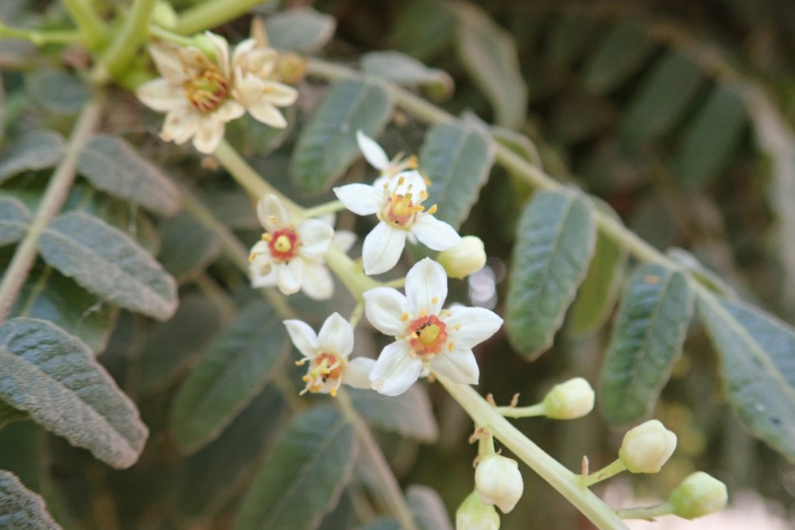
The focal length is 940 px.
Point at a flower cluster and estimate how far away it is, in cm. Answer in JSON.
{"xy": [214, 89], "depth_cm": 10.7}
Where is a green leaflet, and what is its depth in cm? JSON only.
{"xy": [547, 267], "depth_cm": 11.5}
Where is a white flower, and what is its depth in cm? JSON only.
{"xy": [424, 330], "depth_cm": 9.0}
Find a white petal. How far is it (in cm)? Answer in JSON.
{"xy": [426, 287], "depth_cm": 9.1}
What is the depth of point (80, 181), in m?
0.116
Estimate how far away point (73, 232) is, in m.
0.103
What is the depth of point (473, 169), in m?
0.121
